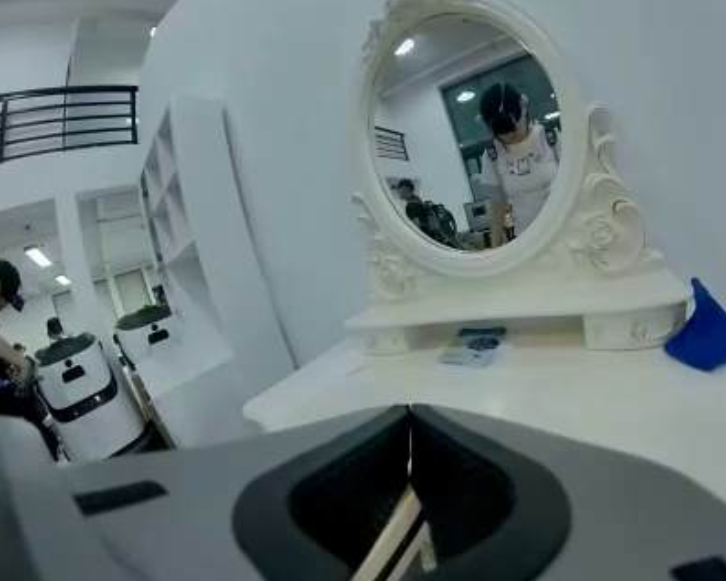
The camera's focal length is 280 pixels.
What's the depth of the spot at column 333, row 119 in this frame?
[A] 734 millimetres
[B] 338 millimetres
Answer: [A] 734 millimetres
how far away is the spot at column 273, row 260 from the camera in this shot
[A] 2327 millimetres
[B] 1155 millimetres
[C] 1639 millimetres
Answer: [B] 1155 millimetres
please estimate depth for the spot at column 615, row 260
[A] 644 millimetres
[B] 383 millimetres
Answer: [B] 383 millimetres
